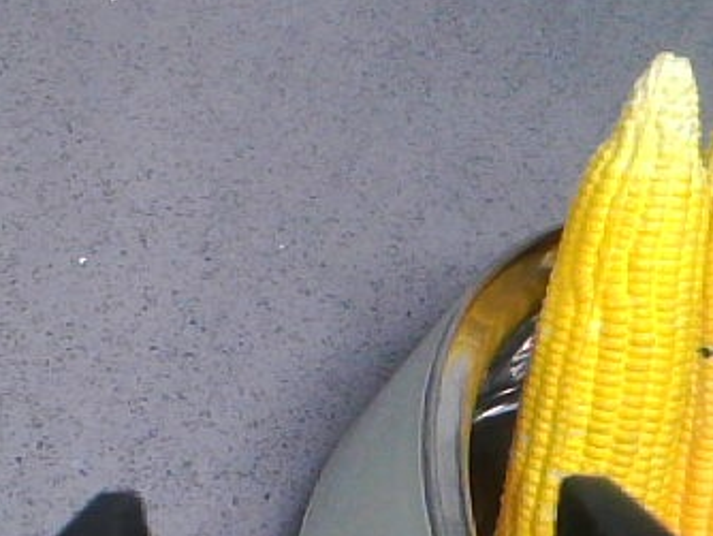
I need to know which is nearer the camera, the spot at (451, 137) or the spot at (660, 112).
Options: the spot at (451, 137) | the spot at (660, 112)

the spot at (660, 112)

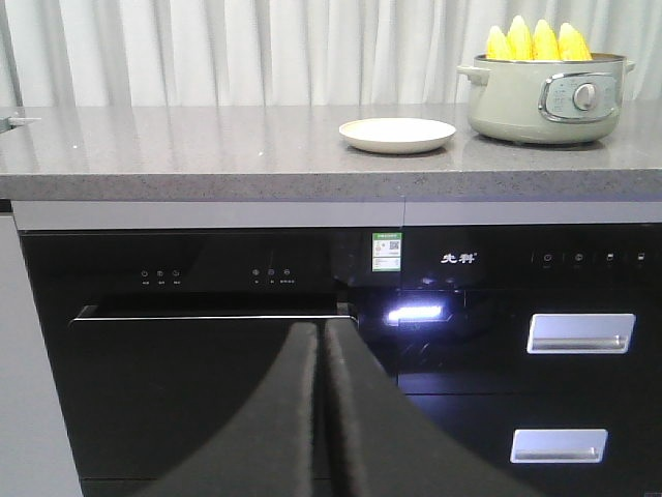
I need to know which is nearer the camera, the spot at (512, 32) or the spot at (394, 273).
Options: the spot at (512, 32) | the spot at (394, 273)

the spot at (394, 273)

